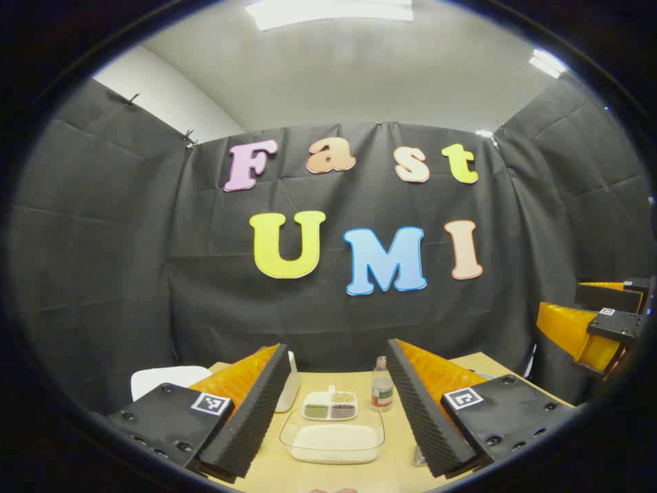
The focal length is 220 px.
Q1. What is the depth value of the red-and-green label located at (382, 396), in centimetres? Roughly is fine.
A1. 46

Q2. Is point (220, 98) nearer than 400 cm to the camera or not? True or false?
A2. true

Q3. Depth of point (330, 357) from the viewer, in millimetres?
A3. 880

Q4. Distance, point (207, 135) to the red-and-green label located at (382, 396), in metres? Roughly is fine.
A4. 2.62

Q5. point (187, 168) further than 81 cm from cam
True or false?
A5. true

